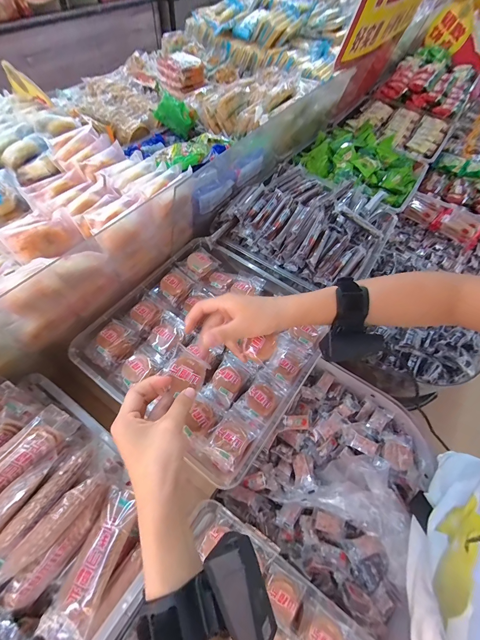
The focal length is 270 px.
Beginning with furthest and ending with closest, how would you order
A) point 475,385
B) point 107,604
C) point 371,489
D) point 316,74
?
point 316,74 → point 475,385 → point 371,489 → point 107,604

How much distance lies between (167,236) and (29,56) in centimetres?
221.1

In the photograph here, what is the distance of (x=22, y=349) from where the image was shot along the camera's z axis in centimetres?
34.6

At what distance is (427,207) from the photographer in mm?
786

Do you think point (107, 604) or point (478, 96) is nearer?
point (107, 604)

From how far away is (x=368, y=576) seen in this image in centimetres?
38.8

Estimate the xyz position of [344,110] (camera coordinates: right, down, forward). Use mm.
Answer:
(318, -634, 828)

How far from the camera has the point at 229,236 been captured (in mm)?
527

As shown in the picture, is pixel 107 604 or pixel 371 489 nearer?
pixel 107 604

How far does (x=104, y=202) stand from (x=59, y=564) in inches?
16.82

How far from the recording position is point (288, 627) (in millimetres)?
320

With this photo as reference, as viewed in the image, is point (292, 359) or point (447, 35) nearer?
point (292, 359)

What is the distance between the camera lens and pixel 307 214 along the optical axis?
510 mm

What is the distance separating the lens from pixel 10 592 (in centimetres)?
26.0

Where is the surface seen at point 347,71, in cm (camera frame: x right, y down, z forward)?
(27.8, -64.3, 70.8)

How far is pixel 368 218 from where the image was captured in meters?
0.553

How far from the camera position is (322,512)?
0.403 meters

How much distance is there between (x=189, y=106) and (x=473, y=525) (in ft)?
2.948

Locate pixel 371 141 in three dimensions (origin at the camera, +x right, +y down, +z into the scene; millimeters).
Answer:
(345, -466, 715)

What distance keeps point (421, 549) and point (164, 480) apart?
34.9cm

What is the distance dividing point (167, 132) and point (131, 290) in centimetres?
48.7

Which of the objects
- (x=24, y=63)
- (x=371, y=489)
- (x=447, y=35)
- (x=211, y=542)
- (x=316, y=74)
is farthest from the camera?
(x=24, y=63)

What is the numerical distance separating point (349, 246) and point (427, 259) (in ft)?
1.110
